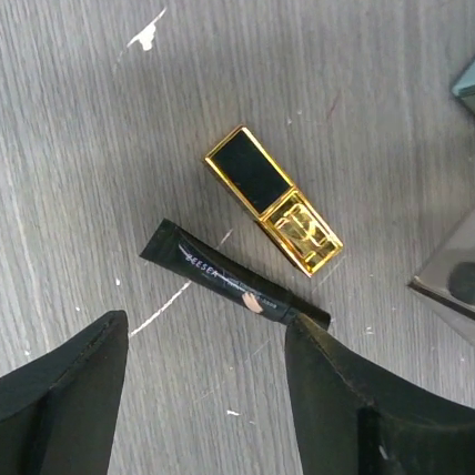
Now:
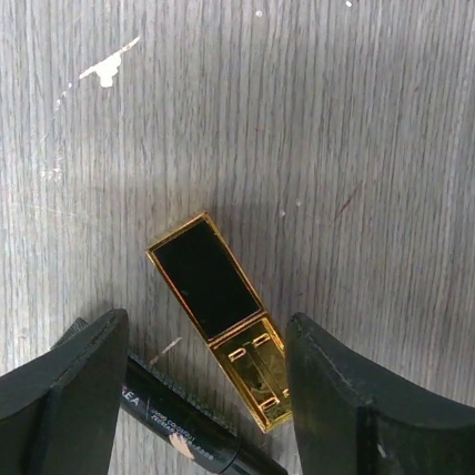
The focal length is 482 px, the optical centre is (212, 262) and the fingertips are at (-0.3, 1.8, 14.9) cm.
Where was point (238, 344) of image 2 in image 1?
[280, 215]
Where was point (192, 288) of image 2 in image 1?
[241, 180]
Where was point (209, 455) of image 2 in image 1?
[273, 304]
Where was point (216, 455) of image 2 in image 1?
[278, 305]
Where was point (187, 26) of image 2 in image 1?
out of view
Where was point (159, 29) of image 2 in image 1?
[178, 0]
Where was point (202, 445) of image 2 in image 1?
[267, 298]
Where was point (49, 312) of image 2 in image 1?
[133, 228]
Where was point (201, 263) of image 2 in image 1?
[244, 162]
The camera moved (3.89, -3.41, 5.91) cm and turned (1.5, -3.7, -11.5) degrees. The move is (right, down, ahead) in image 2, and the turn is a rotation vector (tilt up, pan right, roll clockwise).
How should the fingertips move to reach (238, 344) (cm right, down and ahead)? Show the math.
In image 1: (280, 215)
Lens distortion: small
Corrected for the turn = (280, 215) rotated by (-1.5, 3.7, 11.5) degrees = (319, 245)
Shift in y = 245 - 344 = -99 px
Pixels from centre = 245 - 262 = -17 px
Depth = (focal length * move down - pixels from centre * move ahead) / shift = (482 * (-3.41) - (-17) * 5.91) / (-99) = (-1643.62 - (-100.47)) / (-99) = -1543.15 / (-99) = 15.6 cm
Right of the camera = (x - centre x) * depth / focal length = (238 - 212) * 15.6 / 482 = 0.8 cm
Down from the camera = (y - centre y) * depth / focal length = (344 - 262) * 15.6 / 482 = 2.7 cm
Offset = (right, down, depth) - fingertips = (0.8, 2.7, 15.6) - (-0.3, 1.8, 14.9) = (1.1, 0.9, 0.7) cm
Between the fingers? maybe
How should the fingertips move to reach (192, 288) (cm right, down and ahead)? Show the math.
In image 1: (241, 180)
Lens distortion: small
Corrected for the turn = (241, 180) rotated by (-1.5, 3.7, 11.5) degrees = (287, 203)
Shift in x = 287 - 192 = 95 px
Pixels from centre = 287 - 212 = 75 px
Depth = (focal length * move right - pixels from centre * move ahead) / shift = (482 * 3.89 - 75 * 5.91) / 95 = (1874.98 - 443.25) / 95 = 1431.73 / 95 = 15.1 cm
Right of the camera = (x - centre x) * depth / focal length = (192 - 212) * 15.1 / 482 = -0.6 cm
Down from the camera = (y - centre y) * depth / focal length = (288 - 262) * 15.1 / 482 = 0.8 cm
Offset = (right, down, depth) - fingertips = (-0.6, 0.8, 15.1) - (-0.3, 1.8, 14.9) = (-0.3, -1.0, 0.2) cm
Between the fingers? maybe
